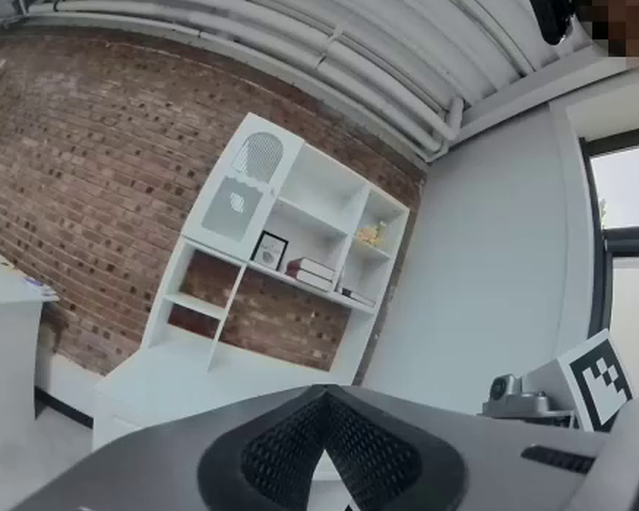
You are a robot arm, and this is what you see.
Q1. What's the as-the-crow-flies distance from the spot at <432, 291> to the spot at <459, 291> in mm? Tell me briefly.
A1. Straight line: 191 millimetres.

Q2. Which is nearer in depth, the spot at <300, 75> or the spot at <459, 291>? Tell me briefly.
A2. The spot at <459, 291> is closer to the camera.

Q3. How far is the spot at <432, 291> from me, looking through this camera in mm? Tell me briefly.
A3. Looks like 1261 millimetres.

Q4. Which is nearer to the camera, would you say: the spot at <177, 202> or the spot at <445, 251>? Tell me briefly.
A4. Closer: the spot at <177, 202>

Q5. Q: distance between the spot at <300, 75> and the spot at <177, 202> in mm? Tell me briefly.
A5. Somewhere around 1131 millimetres.

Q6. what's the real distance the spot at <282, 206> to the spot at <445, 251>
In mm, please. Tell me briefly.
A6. Estimated: 1031 millimetres.

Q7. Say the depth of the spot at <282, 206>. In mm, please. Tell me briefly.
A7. About 1053 millimetres.

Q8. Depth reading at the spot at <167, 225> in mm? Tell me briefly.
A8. Roughly 1061 millimetres.

